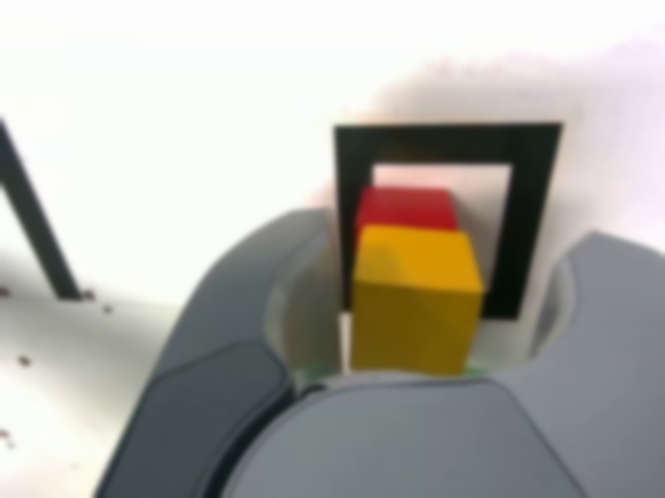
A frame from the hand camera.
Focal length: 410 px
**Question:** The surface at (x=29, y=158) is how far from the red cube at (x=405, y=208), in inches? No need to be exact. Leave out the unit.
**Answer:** 8

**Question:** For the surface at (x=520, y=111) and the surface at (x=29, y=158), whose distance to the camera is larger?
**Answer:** surface at (x=29, y=158)

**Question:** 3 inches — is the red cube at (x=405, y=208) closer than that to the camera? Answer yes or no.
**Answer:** no

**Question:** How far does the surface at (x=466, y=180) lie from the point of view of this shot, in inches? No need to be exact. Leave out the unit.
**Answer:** 7

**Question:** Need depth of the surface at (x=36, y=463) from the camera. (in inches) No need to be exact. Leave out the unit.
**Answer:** 15

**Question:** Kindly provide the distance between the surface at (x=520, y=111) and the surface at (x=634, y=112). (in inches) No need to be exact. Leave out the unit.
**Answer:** 2

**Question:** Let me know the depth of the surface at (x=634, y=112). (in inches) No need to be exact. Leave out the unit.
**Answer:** 6

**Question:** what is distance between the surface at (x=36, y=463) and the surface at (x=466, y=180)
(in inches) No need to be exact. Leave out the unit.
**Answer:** 18

